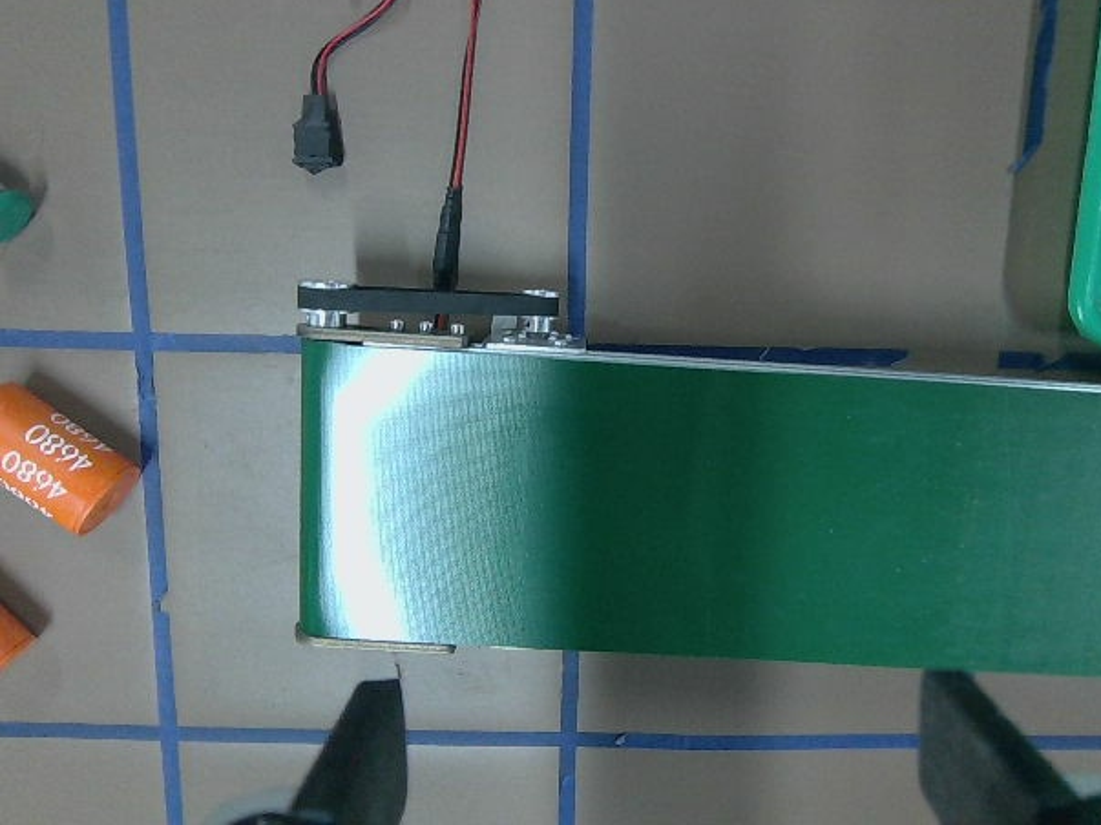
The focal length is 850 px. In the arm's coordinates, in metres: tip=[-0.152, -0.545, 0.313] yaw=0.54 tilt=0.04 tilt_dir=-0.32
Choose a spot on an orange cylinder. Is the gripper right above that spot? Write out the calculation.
Orange cylinder: at (59, 468)
Going straight down, the gripper lands at: (605, 436)
Error right in the picture ≈ -0.281 m
Error up in the picture ≈ -0.018 m
Picture right, in the arm's axes = (cos(yaw), sin(yaw)) = (cos(0.54), sin(0.54)) = (0.858, 0.514)
Picture up, in the arm's axes = (-sin(yaw), cos(yaw)) = (-0.514, 0.858)
Move = error right · picture right + error up · picture up = -0.281 · (0.858, 0.514) + (-0.018) · (-0.514, 0.858) = (-0.232, -0.160) m
Target = tip + move = (-0.152, -0.545) + (-0.232, -0.160) = (-0.384, -0.705) m
Distance to move = √((-0.232)² + (-0.160)²) = 0.282 m
Lined up (within 0.02 m)? 0.282 ≥ 0.02, so no
